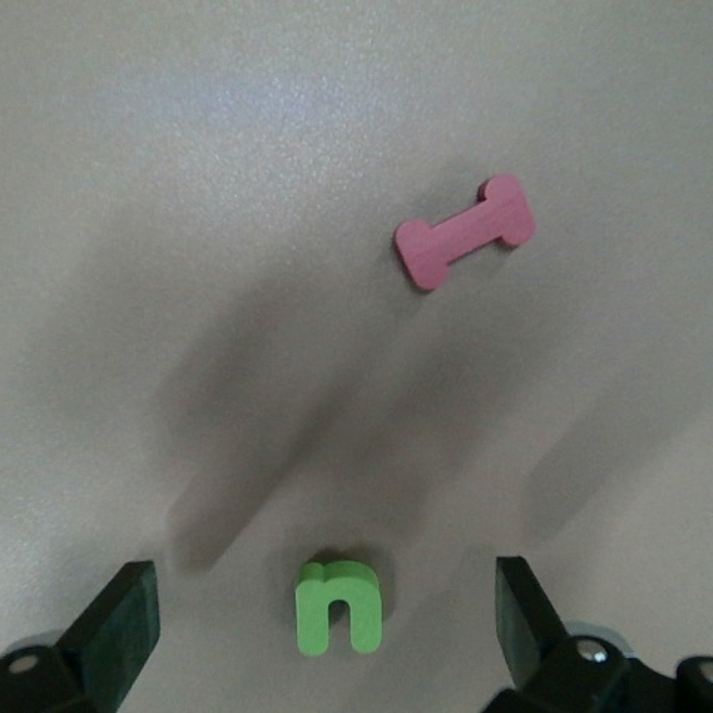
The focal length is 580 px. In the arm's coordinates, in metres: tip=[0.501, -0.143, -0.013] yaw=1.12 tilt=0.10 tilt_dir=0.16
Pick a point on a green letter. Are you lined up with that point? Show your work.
Green letter: pixel (314, 612)
Going straight down, the gripper lands at: (327, 568)
Error right in the image ≈ -0.004 m
Error up in the image ≈ -0.006 m
Image right, in the arm's axes = (cos(yaw), sin(yaw)) = (cos(1.12), sin(1.12)) = (0.436, 0.900)
Image up, in the arm's axes = (-sin(yaw), cos(yaw)) = (-0.900, 0.436)
Move = error right × image right + error up × image up = -0.004 × (0.436, 0.900) + (-0.006) × (-0.900, 0.436) = (0.004, -0.006) m
Target = tip + move = (0.501, -0.143) + (0.004, -0.006) = (0.505, -0.149) m
Length of the move = √(0.004² + (-0.006)²) = 0.007 m
Lined up (within 0.02 m)? 0.007 < 0.02, so yes
